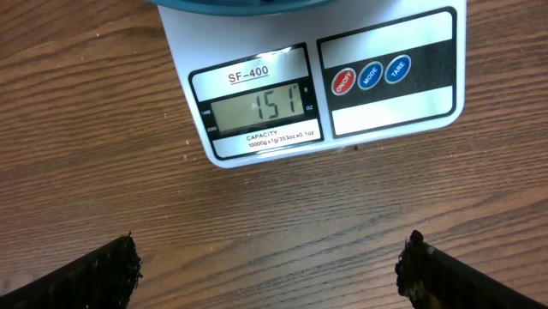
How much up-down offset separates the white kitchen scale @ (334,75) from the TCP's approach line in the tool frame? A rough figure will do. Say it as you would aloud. up by forty-four millimetres
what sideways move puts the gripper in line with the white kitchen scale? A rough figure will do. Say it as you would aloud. right by thirty-three millimetres
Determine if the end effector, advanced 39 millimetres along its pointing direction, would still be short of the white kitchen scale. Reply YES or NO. YES
